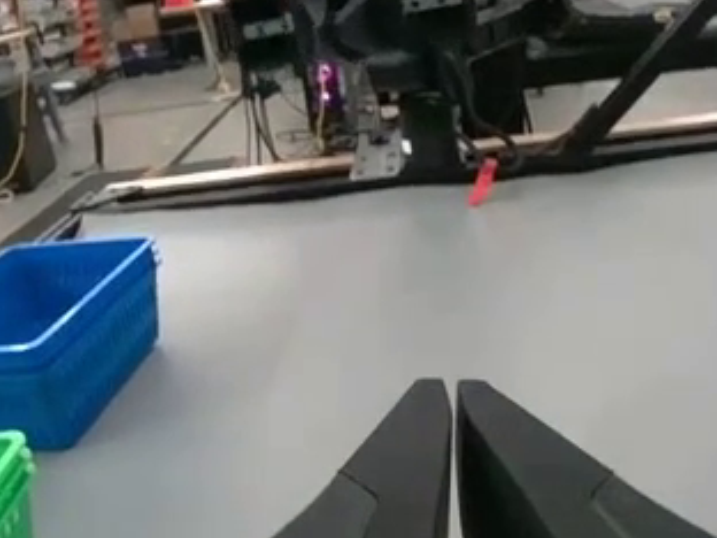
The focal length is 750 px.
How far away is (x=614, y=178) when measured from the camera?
0.726 metres

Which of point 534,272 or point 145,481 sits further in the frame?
point 534,272

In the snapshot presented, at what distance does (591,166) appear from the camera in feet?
2.538

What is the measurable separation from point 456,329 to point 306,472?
0.537 feet

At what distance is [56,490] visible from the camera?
40.8 cm

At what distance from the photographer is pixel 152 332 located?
0.537 meters

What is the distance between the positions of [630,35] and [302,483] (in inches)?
39.70

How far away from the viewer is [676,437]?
1.217ft

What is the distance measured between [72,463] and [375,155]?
1.643 feet

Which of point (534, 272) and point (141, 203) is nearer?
point (534, 272)

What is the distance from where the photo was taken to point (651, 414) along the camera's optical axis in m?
0.389

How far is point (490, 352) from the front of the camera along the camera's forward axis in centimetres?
47.2

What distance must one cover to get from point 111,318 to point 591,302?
322 millimetres

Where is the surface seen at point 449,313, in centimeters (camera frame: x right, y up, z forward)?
(6.5, -3.2, 53.0)

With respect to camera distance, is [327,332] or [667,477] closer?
[667,477]

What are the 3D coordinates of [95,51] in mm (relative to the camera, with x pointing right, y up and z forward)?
(-1501, 1241, 4312)

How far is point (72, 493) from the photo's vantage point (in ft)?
1.322

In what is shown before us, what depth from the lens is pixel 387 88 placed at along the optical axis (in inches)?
28.88

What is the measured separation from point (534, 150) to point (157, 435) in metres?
0.523

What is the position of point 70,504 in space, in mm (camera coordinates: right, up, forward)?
(-152, -125, 395)

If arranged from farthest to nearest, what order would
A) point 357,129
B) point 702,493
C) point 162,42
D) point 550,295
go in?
point 162,42
point 357,129
point 550,295
point 702,493

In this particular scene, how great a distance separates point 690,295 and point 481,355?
0.516 feet

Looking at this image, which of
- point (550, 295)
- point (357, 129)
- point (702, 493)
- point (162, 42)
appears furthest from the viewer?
point (162, 42)
